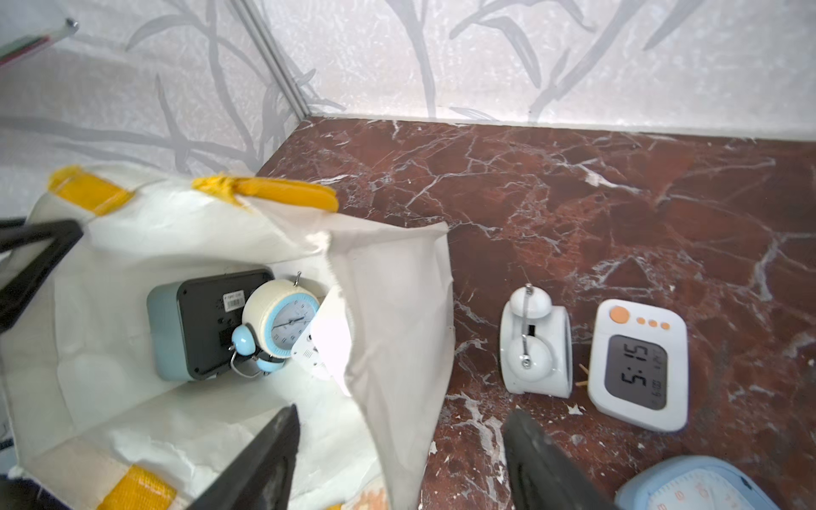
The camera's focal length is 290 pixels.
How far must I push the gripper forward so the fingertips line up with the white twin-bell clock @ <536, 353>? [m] Around 0.107 m to go.
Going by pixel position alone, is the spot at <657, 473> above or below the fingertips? In the image, the spot at <657, 473> is below the fingertips.
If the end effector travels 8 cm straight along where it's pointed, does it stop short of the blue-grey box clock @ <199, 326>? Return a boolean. True
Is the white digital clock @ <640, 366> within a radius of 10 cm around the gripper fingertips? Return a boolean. False
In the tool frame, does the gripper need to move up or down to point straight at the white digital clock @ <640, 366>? In the gripper frame, pointing straight at the white digital clock @ <640, 366> requires the gripper to move down.
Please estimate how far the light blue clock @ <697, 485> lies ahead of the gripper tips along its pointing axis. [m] Approx. 0.056 m.
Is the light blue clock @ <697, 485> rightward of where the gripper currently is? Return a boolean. True
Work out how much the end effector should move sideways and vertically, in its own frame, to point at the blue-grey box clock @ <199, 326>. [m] Move the gripper 0.208 m left and 0.105 m down.
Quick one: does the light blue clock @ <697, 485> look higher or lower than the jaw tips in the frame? The light blue clock @ <697, 485> is lower in the frame.
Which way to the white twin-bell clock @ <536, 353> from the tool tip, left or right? right
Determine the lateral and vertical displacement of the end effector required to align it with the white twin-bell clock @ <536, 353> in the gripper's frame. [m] Go 0.107 m right and 0.075 m down.
